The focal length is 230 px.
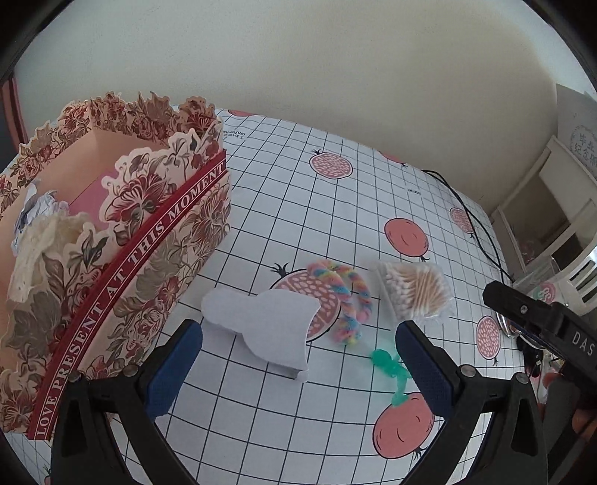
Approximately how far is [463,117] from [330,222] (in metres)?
0.399

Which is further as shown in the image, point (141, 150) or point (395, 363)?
point (395, 363)

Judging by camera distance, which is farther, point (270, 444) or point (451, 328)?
point (451, 328)

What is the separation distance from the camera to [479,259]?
29.0 cm

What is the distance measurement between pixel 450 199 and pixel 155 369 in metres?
0.481

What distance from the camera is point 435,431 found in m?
0.143

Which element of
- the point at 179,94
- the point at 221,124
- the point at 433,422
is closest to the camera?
the point at 221,124

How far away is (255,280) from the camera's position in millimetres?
195

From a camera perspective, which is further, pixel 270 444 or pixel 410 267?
pixel 410 267

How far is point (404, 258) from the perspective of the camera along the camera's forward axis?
248mm

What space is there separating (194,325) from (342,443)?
0.145m

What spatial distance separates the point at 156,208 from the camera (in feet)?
0.337

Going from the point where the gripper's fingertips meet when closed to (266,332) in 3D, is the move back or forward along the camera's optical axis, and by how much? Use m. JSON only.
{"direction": "forward", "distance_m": 0.021}

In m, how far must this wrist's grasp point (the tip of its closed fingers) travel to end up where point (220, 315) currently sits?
0.058

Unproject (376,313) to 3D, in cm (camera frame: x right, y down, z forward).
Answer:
(7.5, 5.2, 20.3)

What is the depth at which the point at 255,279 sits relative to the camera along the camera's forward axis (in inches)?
7.70

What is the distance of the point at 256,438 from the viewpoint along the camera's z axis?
0.412 ft

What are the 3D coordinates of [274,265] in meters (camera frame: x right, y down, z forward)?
(-0.020, 0.007, 0.207)

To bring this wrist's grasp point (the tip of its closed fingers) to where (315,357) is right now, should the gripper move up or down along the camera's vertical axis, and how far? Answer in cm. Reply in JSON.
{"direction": "down", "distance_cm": 4.4}

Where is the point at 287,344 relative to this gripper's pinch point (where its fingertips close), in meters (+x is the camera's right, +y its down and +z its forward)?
(-0.006, 0.025, 0.019)

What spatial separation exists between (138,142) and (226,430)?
0.854 feet

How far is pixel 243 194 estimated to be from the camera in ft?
0.803

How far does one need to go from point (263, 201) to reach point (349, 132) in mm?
301

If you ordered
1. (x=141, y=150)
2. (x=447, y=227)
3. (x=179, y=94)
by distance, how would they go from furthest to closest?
(x=179, y=94), (x=447, y=227), (x=141, y=150)

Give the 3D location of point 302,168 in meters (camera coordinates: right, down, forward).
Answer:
(0.007, -0.119, 0.294)

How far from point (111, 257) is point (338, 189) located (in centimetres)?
26.3

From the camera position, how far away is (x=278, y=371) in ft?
0.518
